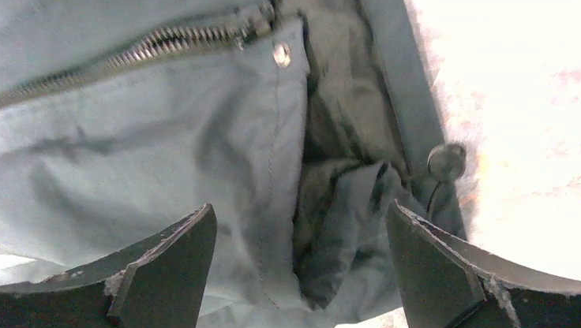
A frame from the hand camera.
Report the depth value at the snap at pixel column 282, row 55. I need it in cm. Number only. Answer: 17.2
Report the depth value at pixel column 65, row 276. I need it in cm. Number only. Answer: 7.7
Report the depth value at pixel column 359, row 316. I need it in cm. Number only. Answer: 16.4
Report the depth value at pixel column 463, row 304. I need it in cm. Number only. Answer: 7.7
